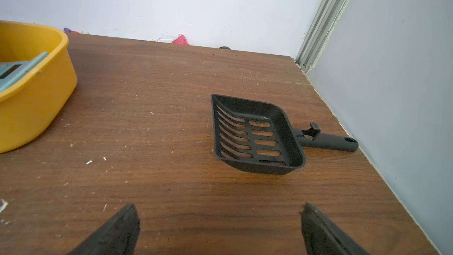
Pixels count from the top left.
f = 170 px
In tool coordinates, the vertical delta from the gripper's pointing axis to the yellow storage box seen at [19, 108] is 2.4 centimetres up.
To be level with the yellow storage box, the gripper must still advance 8.7 centimetres.
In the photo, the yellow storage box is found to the left of the gripper.
